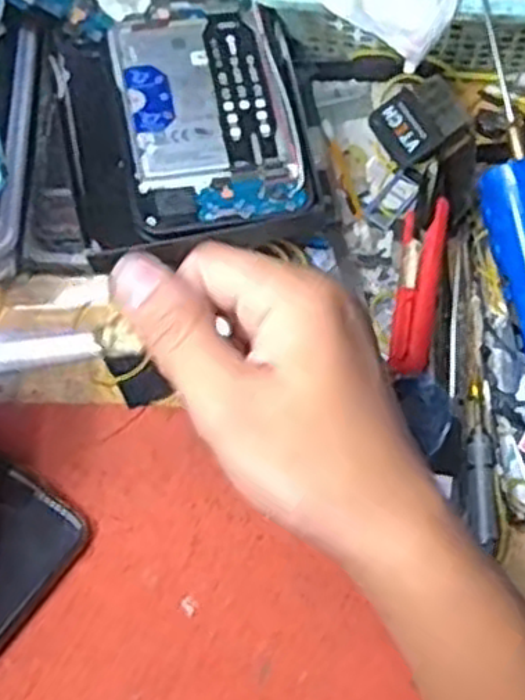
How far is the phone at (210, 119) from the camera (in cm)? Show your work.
Opposite edges: (70, 148), (305, 115)
Actual size parallel to the image plane ~ 10.5 cm
Size in the image = sqrt((305 - 70)**2 + (148 - 115)**2) = 237 px
Focal length ~ 900 px
Distance from the camera = focal length * actual size / size in the image = 900 * 10.5 / 237 = 39.9 cm
